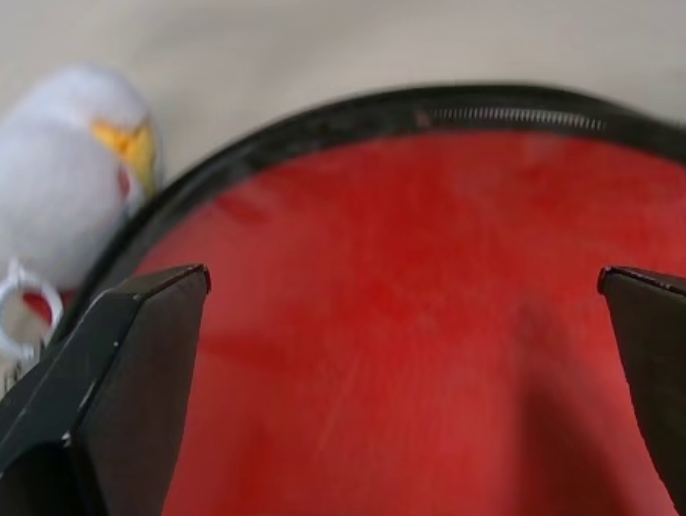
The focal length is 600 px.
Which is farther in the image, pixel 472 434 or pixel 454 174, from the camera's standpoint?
pixel 454 174

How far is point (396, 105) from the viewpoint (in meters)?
0.190

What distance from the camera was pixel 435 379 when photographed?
13.1 cm

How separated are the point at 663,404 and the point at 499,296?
0.061 m

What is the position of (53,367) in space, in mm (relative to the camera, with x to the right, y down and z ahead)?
(-31, 12, 66)

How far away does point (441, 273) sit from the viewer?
15.1cm

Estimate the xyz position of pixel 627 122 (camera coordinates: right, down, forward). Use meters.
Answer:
(0.083, -0.039, 0.171)

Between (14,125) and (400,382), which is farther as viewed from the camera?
(14,125)

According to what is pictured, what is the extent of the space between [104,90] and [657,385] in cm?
17.1

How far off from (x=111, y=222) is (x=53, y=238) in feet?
0.053

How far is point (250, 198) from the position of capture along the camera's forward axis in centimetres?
18.6

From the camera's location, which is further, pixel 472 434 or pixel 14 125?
pixel 14 125

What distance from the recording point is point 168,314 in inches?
3.29

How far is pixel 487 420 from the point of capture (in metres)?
0.122

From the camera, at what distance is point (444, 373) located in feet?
0.430

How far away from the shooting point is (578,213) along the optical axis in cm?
15.7

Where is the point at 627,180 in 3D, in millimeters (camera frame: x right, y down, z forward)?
(78, -21, 162)

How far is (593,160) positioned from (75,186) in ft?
0.479

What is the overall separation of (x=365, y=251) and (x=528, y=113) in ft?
0.219

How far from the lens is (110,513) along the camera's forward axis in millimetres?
64

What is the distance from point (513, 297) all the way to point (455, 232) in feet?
0.085
